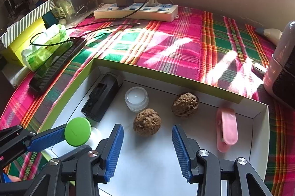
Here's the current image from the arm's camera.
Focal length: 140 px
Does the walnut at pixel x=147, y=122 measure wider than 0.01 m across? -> yes
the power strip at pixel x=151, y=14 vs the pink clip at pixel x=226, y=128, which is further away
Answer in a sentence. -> The power strip is farther.
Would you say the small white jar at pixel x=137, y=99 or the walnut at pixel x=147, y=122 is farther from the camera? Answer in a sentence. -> That's the small white jar.
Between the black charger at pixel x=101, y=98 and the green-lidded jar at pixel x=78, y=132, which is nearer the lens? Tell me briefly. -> the green-lidded jar
